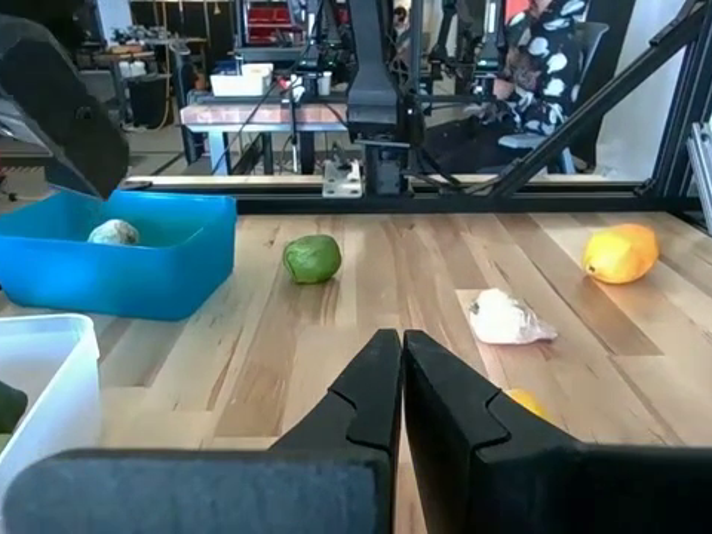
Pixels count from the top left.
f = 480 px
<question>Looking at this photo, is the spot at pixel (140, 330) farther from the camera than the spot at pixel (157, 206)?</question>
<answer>Nope.</answer>
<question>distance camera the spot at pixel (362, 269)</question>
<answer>46.6 cm from the camera.</answer>
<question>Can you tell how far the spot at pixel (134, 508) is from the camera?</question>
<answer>Estimated at 3.6 cm.</answer>
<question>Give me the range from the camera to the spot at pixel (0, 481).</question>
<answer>Somewhere near 18.5 cm.</answer>
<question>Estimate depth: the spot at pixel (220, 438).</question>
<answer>Around 26.9 cm.</answer>
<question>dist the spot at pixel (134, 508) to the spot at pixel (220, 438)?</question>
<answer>Best guess: 25.4 cm.</answer>
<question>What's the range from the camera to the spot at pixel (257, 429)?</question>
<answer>That's 27.5 cm.</answer>
